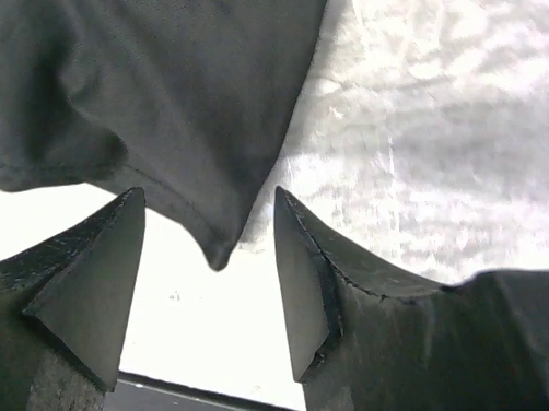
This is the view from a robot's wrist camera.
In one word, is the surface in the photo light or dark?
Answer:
Light
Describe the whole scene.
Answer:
A dark piece of fabric with a hemmed edge comes in from the top left, with one corner pointing down between two dark gripper fingers. Beneath it is a pale surface, plain white in the lower part and mottled grey and white on the right. A dark strip runs along the bottom edge of the pale surface.
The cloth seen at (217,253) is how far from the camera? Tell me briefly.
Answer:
It's about 20.5 centimeters away.
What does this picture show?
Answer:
It shows a corner of dark cloth between the two open fingers of a gripper, above a pale surface.
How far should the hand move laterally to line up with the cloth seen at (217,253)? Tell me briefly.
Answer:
About 0.2 centimeters right.
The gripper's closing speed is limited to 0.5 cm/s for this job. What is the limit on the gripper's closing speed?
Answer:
0.5 cm/s
